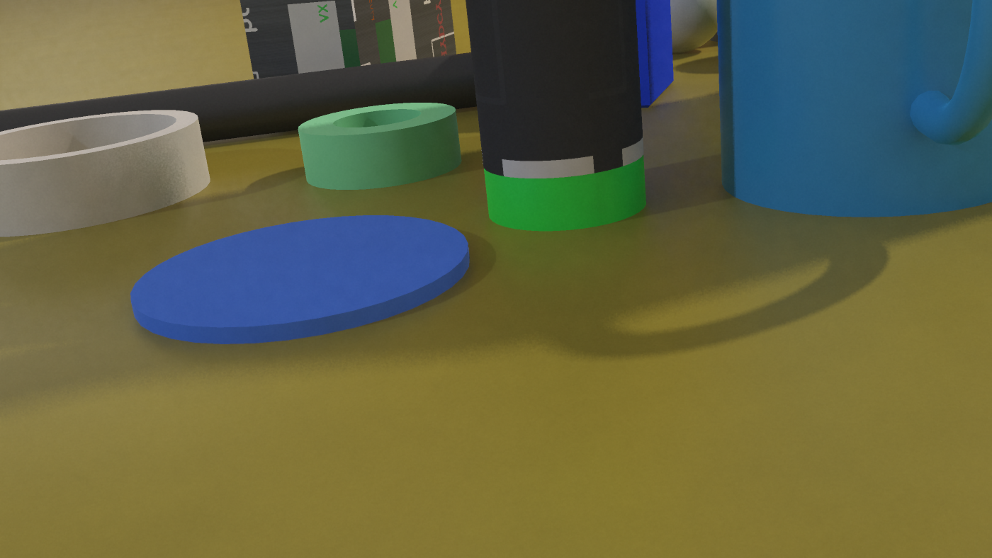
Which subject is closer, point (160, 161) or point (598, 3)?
point (598, 3)

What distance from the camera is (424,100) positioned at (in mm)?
466

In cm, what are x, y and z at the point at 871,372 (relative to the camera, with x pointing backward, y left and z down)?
(-18.3, -6.7, 1.7)

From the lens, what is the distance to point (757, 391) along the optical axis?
0.180m

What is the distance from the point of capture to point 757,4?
0.267m

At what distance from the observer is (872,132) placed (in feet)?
0.850

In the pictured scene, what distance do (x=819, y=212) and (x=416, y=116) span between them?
164 mm

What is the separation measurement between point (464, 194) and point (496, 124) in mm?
53

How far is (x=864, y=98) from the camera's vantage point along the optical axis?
0.843ft

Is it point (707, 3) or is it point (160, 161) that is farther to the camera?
point (707, 3)

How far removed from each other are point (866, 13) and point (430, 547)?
6.97 inches

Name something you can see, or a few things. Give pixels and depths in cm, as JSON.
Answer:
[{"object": "coaster", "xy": [300, 279], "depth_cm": 25.2}]

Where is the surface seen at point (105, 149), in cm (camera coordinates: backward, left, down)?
(-33.9, 12.8, -4.3)

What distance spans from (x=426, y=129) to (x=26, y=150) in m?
0.166

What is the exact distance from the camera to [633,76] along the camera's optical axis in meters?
0.281

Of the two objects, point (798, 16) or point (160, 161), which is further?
point (160, 161)

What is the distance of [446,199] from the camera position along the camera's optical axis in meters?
0.328

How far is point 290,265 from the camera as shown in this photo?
0.264m
